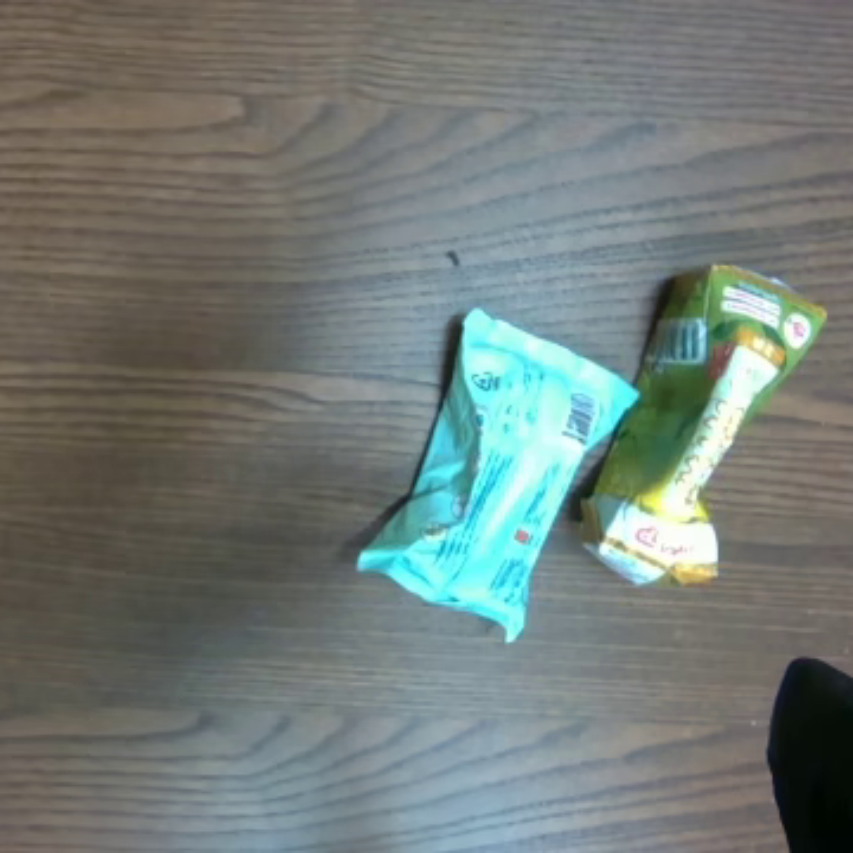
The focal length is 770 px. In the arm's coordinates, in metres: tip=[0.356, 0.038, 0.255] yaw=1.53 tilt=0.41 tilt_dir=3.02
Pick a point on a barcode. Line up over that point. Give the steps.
Barcode: at (581, 403)
Spot straight below the gripper: (334, 473)
Offset right in the picture ≈ 0.106 m
Offset up in the picture ≈ 0.033 m
Picture right, in the arm's axes = (cos(yaw), sin(yaw)) = (cos(1.53), sin(1.53)) = (0.041, 0.999)
Picture up, in the arm's axes = (-sin(yaw), cos(yaw)) = (-0.999, 0.041)
Move = offset right · picture right + offset up · picture up = 0.106 · (0.041, 0.999) + 0.033 · (-0.999, 0.041) = (-0.029, 0.107) m
Goal = tip + move = (0.356, 0.038) + (-0.029, 0.107) = (0.327, 0.145) m
Length of the move = √((-0.029)² + 0.107²) = 0.111 m
Lined up already (within 0.02 m)? 0.111 ≥ 0.02, so no
